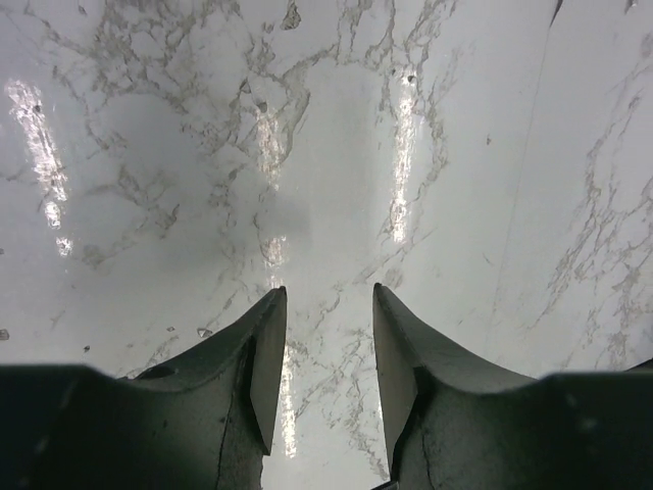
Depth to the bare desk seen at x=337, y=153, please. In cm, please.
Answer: 16.7
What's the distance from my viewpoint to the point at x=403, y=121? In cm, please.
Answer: 17.4
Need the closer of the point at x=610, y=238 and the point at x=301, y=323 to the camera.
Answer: point at x=301, y=323
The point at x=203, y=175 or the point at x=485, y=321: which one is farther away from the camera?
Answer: point at x=485, y=321
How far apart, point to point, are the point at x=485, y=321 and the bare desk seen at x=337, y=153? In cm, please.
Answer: 15.7
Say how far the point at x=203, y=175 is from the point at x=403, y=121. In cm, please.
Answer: 8.8
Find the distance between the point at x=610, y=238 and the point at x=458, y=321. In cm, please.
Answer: 13.6
